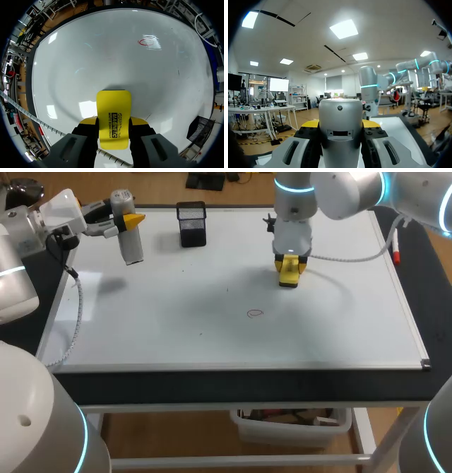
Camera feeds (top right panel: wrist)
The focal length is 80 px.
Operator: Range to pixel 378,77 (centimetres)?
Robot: about 43.0cm
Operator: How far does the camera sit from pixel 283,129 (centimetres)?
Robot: about 142.7cm
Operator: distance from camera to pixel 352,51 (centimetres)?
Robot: about 291.5cm
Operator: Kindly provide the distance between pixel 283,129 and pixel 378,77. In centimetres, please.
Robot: about 245.9cm
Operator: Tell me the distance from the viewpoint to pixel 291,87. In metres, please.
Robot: about 3.967m
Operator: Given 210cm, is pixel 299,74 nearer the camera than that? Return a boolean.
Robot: false
